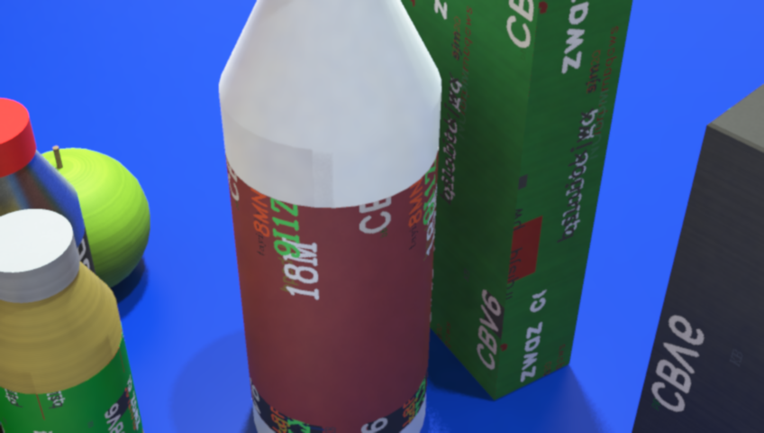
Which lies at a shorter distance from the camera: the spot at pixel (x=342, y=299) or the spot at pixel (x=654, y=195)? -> the spot at pixel (x=342, y=299)
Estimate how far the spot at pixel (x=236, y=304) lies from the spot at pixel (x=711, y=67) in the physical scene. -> roughly 12.8 inches
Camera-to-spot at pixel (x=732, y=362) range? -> roughly 12.6 inches
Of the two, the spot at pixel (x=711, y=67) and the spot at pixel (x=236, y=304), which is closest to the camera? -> the spot at pixel (x=236, y=304)
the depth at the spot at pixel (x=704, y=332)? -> roughly 12.7 inches
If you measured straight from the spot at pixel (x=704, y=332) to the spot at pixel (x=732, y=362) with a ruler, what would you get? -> roughly 0.5 inches
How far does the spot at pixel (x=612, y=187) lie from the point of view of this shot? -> roughly 21.3 inches
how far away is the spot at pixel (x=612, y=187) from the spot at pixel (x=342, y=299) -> roughly 9.4 inches
